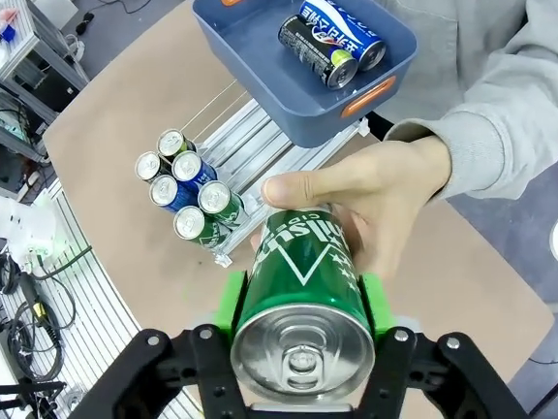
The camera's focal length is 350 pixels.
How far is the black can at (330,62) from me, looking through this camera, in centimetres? 40.8
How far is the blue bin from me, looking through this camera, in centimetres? 48.8
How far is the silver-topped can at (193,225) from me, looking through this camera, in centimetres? 51.1
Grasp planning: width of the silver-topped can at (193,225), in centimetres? 4.4
